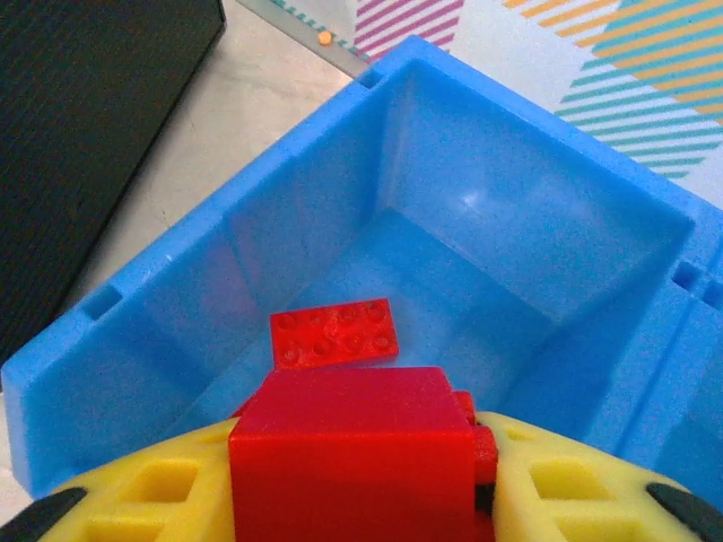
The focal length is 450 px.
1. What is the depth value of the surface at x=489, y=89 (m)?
Approx. 0.183 meters
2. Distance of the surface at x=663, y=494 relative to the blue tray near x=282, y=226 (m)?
Approx. 0.159 meters
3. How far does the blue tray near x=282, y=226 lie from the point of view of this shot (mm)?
Approx. 192 millimeters
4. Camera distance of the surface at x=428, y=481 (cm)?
Approx. 7.1 centimeters
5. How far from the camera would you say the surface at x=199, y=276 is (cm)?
Approx. 16.5 centimeters
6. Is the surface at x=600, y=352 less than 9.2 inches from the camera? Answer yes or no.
Yes
